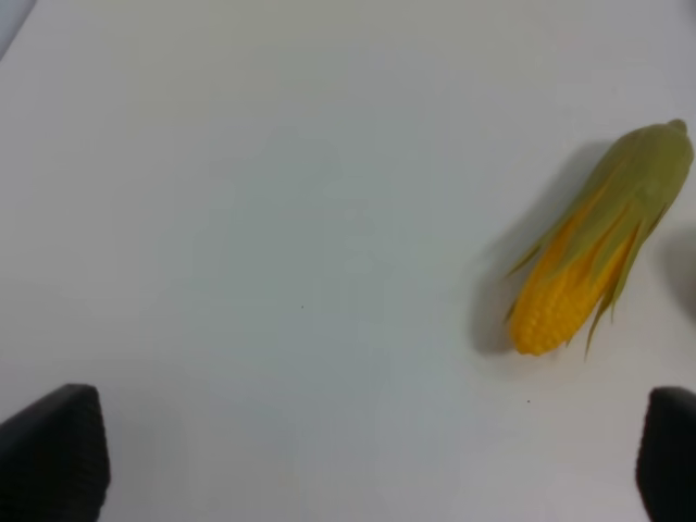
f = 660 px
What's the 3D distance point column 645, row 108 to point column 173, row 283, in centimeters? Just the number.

35.7

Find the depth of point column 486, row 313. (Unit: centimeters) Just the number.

41.0

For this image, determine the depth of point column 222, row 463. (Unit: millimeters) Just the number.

351

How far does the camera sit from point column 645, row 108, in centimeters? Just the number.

48.7

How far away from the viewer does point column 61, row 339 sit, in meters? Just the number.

0.379

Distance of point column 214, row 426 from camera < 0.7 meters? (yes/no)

yes

